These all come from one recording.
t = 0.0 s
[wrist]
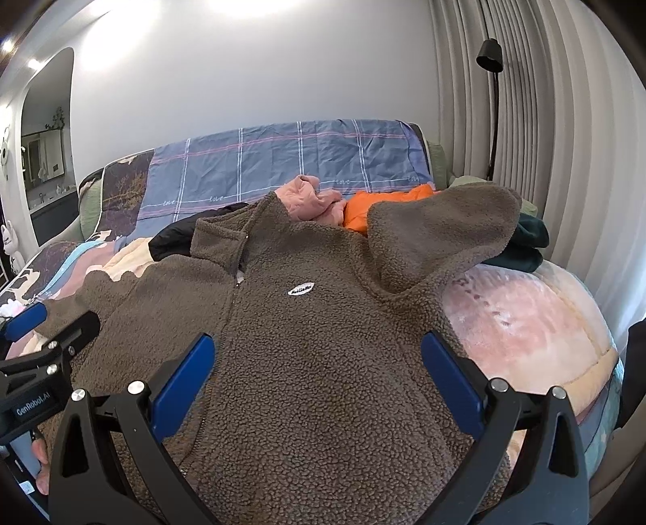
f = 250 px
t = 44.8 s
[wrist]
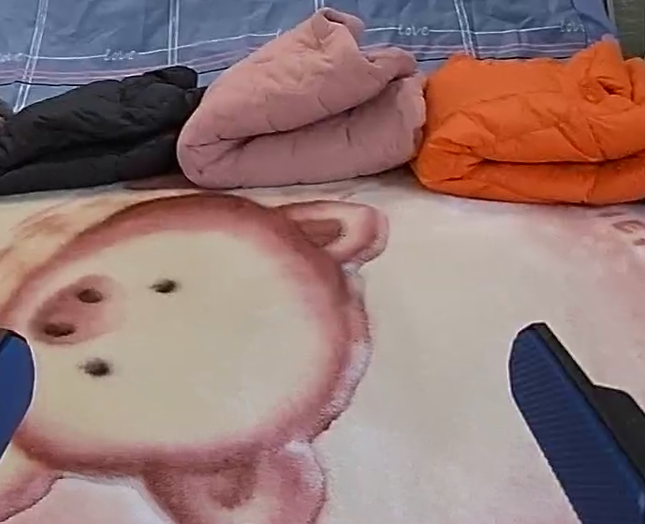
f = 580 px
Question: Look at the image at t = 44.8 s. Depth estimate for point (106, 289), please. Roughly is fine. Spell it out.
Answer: three hundred seventy-eight millimetres

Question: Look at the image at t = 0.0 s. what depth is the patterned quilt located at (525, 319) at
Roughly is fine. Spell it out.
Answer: two hundred sixty-one millimetres

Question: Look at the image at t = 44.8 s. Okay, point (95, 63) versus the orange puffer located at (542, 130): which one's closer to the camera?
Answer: the orange puffer located at (542, 130)

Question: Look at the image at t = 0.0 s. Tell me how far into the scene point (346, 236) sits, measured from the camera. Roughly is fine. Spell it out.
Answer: four hundred thirty-five millimetres

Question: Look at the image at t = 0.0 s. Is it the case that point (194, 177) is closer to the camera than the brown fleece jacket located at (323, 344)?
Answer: no

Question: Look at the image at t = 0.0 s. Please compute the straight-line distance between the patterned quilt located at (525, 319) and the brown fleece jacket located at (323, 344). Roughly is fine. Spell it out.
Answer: two hundred ninety-six millimetres

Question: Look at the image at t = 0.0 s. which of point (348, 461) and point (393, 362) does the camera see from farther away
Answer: point (393, 362)

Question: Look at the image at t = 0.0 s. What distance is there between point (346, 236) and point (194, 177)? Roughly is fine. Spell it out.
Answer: one thousand twenty-three millimetres

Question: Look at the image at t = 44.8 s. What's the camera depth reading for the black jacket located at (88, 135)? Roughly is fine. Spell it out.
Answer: five hundred five millimetres

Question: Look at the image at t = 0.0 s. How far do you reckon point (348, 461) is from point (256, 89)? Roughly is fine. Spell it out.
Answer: one thousand five hundred fifty-seven millimetres

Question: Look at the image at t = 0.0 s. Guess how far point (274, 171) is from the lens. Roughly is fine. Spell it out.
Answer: one thousand one hundred twenty-six millimetres

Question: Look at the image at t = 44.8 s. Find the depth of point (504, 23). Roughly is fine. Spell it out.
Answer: one thousand one hundred twenty-seven millimetres

